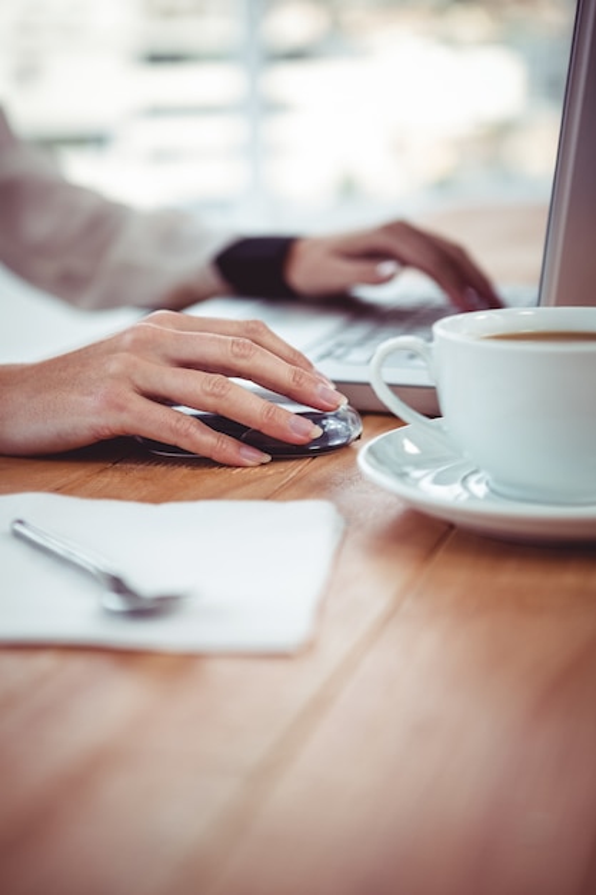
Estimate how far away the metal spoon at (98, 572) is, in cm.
46.5
